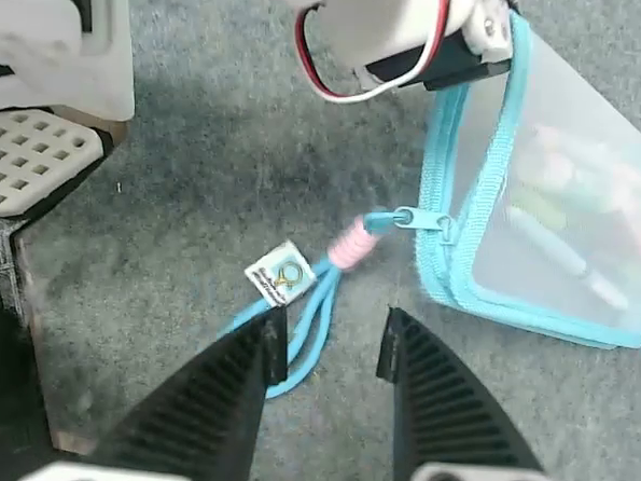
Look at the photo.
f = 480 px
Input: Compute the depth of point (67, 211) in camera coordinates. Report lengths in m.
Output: 0.240
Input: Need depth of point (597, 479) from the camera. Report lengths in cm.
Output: 29.8
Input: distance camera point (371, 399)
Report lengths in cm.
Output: 26.8
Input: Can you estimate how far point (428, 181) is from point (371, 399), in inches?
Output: 4.9
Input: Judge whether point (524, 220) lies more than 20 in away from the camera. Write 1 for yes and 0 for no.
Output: 0
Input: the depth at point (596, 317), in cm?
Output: 29.7
